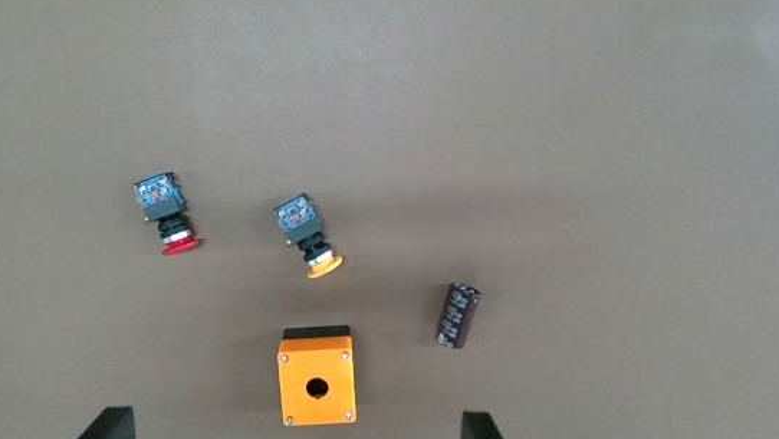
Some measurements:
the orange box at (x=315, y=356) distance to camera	53 centimetres.
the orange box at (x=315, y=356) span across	7 centimetres.
